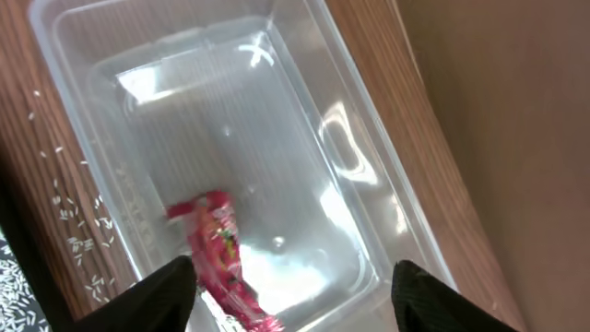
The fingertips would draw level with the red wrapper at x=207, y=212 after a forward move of 113 millimetres.
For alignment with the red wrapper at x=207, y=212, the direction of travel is left.
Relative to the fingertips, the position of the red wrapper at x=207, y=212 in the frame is higher.
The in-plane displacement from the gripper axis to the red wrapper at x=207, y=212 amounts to 65 millimetres to the left and 55 millimetres down.
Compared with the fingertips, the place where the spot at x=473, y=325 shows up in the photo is lower.
